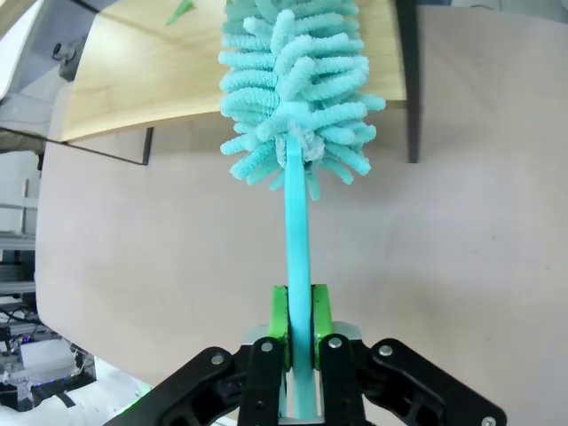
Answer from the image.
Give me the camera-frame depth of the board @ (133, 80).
27.8cm.
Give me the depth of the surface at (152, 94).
26.6cm.
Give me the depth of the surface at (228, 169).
42.0cm.
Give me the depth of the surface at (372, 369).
9.5cm.
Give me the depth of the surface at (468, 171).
31.0cm.
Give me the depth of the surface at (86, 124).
30.6cm.
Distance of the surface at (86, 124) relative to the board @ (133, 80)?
8.5cm.
